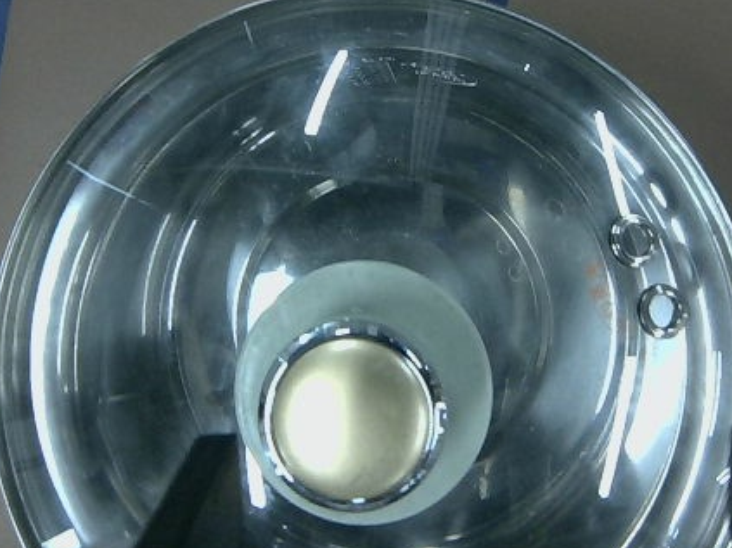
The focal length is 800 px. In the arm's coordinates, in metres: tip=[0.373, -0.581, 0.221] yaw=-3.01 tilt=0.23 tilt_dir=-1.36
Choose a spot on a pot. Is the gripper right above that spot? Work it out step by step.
Pot: pixel (374, 234)
Spot straight below the gripper: (469, 399)
Error right in the picture ~ -0.034 m
Error up in the picture ~ 0.047 m
Picture right, in the arm's axes = (cos(yaw), sin(yaw)) = (cos(-3.01), sin(-3.01)) = (-0.991, -0.131)
Picture up, in the arm's axes = (-sin(yaw), cos(yaw)) = (0.131, -0.991)
Move = error right * picture right + error up * picture up = -0.034 * (-0.991, -0.131) + 0.047 * (0.131, -0.991) = (0.040, -0.042) m
New position = tip + move = (0.373, -0.581) + (0.040, -0.042) = (0.413, -0.623) m
Distance to move = sqrt(0.040**2 + (-0.042)**2) = 0.058 m
Lined up (within 0.02 m)? 0.058 >= 0.02, so no
